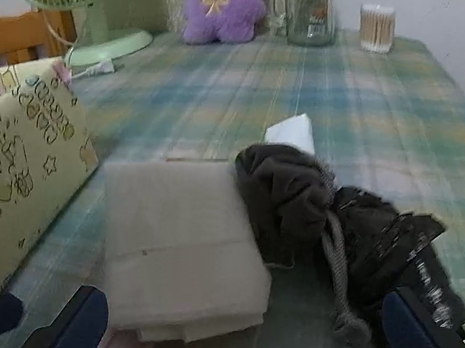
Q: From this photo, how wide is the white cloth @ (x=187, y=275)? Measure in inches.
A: Close to 2.8 inches.
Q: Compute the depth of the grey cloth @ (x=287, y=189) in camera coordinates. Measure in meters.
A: Depth: 0.175 meters.
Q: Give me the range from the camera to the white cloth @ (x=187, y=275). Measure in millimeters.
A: Roughly 148 millimeters from the viewpoint.
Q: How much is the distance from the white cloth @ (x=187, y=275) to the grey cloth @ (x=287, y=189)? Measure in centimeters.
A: That's roughly 6.4 centimeters.
